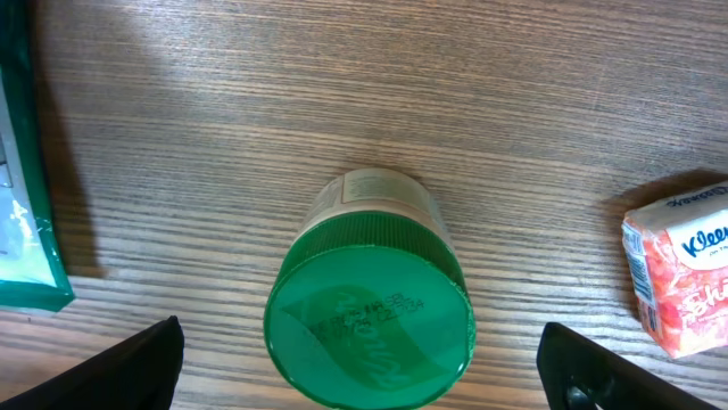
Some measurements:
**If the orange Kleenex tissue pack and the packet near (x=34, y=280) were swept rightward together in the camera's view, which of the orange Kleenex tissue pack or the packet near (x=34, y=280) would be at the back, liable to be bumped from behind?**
the packet

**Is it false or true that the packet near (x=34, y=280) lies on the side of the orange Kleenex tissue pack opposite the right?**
true

